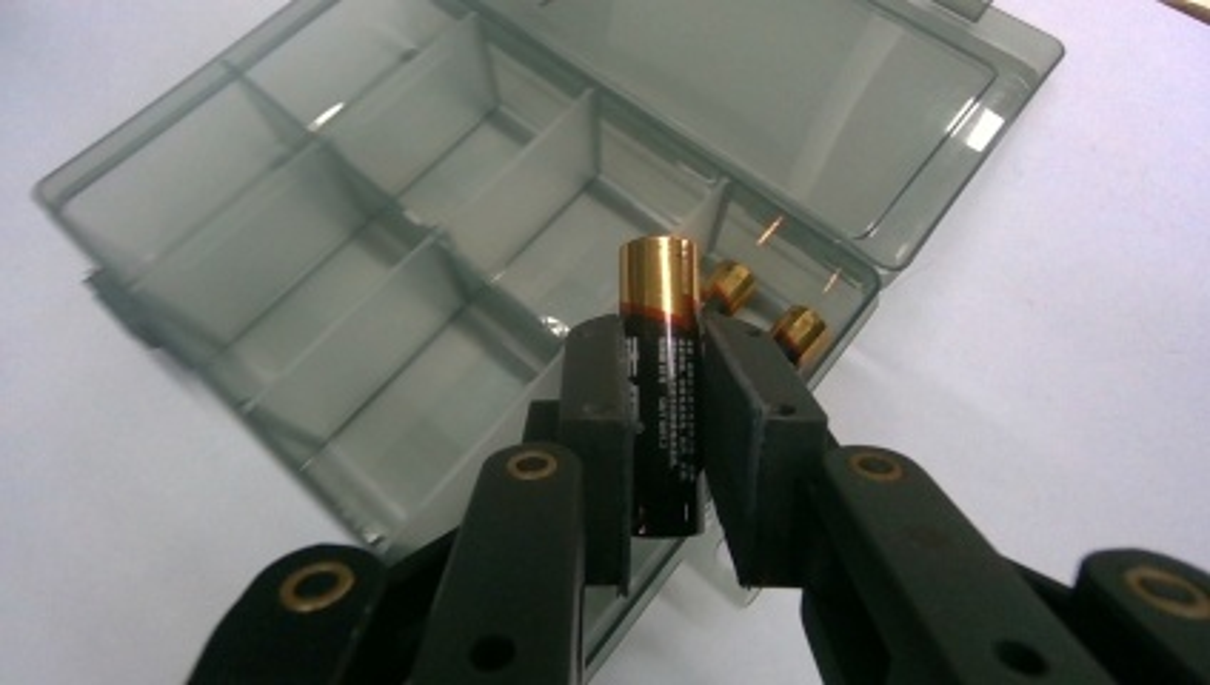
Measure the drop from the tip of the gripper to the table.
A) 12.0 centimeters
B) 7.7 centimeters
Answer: B
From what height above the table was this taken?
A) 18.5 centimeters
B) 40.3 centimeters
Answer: A
